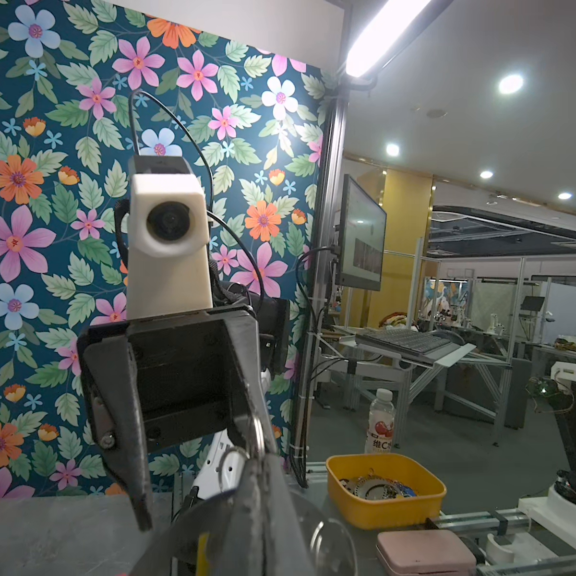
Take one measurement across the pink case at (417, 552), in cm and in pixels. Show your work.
True size ≈ 17.0 cm
Endpoints: (377, 552), (471, 552)
Size in pixels = 471 - 377 = 94 px
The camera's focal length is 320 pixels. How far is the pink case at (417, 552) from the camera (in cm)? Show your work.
Depth = focal length * true size / size in pixels = 320 * 17.0 / 94 = 57.9 cm
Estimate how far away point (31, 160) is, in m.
0.64
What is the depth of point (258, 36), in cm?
79.4
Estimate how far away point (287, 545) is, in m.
0.06
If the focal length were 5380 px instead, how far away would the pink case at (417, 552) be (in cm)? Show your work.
Depth = focal length * true size / size in pixels = 5380 * 17.0 / 94 = 973.0 cm
